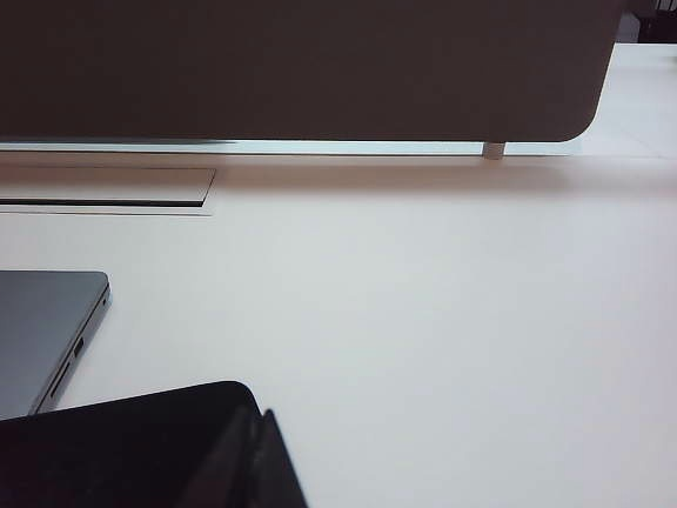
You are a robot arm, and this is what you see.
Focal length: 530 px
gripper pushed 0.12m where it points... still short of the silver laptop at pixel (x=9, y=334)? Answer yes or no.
Yes
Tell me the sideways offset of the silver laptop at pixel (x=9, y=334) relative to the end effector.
Probably 17.3cm to the left.
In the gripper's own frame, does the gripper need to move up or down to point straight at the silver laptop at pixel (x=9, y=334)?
It's down.
